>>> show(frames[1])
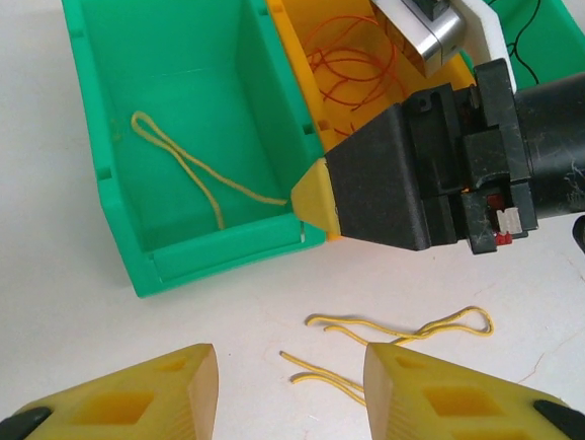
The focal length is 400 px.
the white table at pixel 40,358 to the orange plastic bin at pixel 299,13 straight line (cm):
29
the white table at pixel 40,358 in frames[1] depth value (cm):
23
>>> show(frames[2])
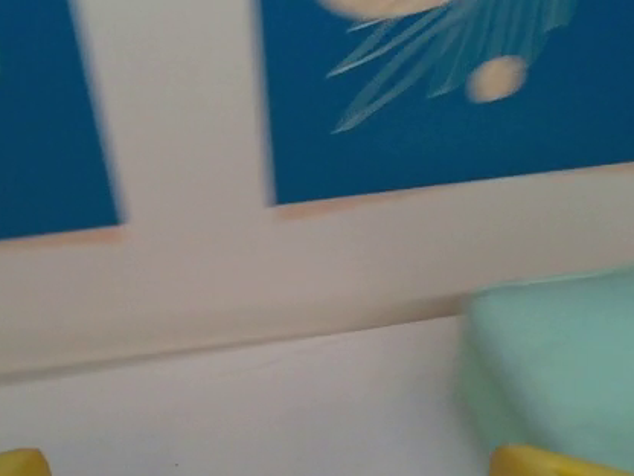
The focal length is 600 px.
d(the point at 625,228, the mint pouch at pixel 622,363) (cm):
24
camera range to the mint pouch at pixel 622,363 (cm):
39
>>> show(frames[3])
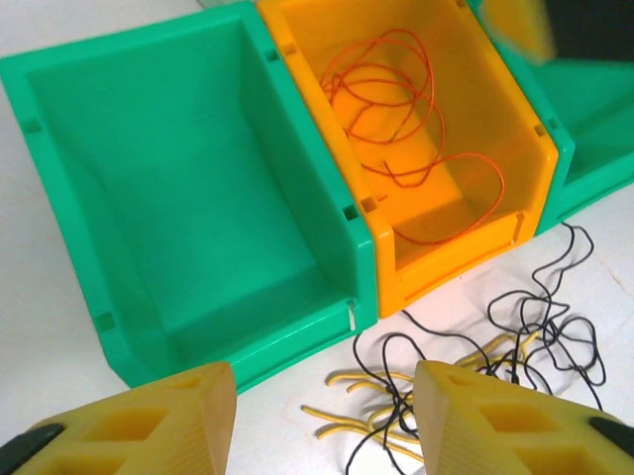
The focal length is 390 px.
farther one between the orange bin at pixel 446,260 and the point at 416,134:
point at 416,134
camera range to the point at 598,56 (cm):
14
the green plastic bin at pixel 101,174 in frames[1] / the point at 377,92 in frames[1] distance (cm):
24
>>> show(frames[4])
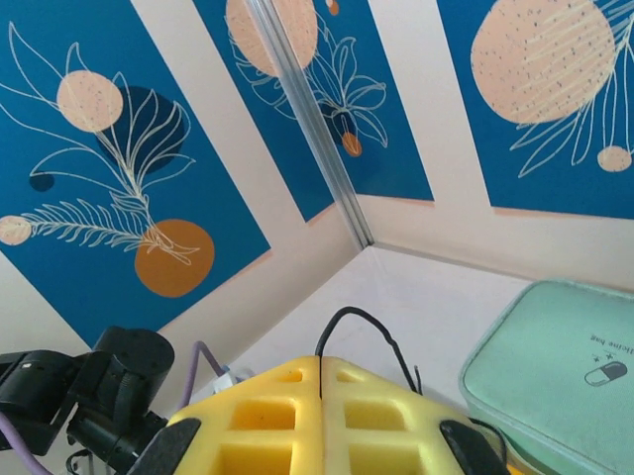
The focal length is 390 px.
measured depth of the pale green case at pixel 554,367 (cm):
42
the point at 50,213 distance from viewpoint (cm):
67
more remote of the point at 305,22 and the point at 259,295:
point at 259,295
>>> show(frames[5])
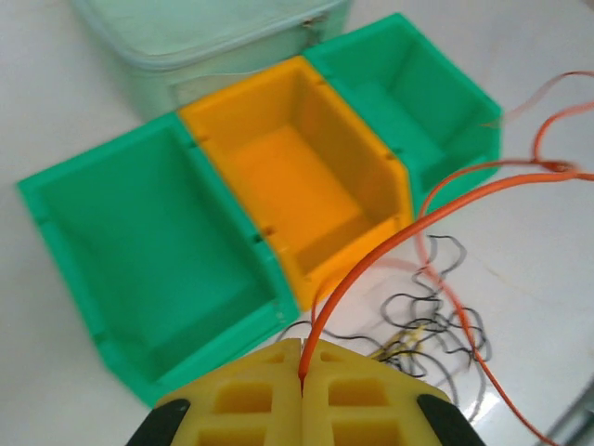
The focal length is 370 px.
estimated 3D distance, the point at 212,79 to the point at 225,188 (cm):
12
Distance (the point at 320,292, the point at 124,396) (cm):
17
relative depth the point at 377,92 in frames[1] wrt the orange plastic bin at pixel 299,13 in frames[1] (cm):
5
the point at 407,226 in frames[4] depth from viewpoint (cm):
89
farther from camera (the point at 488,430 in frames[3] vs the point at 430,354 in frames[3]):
point at 430,354 in frames[3]
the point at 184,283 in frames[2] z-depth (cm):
53
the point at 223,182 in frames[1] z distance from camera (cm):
29
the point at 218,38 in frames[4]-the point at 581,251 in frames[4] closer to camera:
point at 581,251 in frames[4]
